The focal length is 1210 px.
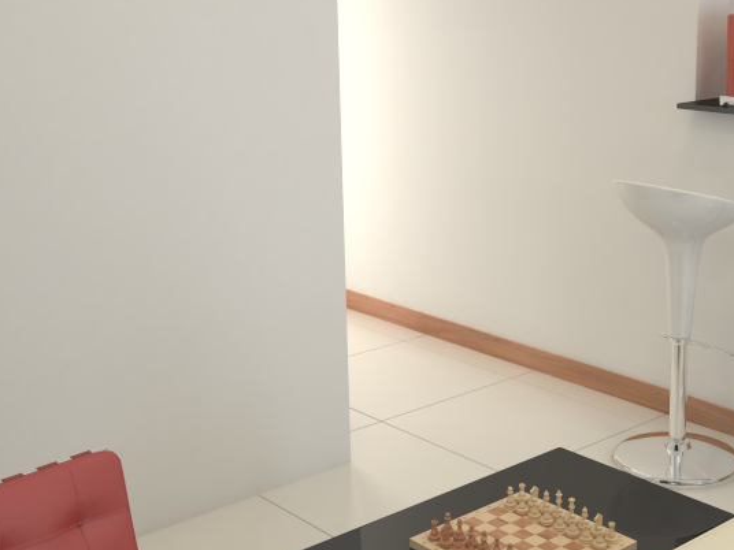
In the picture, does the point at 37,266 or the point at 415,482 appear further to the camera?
the point at 415,482

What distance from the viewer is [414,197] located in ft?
18.3

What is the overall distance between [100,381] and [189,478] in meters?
0.47

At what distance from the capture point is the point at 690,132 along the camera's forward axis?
4.29 m

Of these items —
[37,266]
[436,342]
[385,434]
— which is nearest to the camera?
[37,266]

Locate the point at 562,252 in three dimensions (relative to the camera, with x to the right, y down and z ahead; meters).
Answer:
(0.80, -0.09, 4.91)

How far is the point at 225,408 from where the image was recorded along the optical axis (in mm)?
3917

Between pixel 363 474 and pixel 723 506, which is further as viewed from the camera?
pixel 363 474

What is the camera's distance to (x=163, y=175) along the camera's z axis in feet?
11.9

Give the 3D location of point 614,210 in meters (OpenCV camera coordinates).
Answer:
(0.96, -0.25, 4.65)

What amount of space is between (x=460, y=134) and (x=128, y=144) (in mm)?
2062

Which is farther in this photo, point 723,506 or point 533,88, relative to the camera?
point 533,88

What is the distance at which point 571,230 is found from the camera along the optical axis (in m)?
4.84

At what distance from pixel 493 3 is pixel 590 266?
116 cm

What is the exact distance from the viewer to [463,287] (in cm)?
543

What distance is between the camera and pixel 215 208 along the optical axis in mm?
3753

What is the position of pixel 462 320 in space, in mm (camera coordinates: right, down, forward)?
(431, 206, 5479)

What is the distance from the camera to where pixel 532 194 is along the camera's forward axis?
4.99m

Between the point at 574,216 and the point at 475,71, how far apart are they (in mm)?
793

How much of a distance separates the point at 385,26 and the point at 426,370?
1.59 m

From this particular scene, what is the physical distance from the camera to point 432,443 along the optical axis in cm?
442

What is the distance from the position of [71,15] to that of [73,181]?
46 cm

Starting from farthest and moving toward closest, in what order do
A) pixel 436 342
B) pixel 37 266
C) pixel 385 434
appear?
pixel 436 342 > pixel 385 434 > pixel 37 266
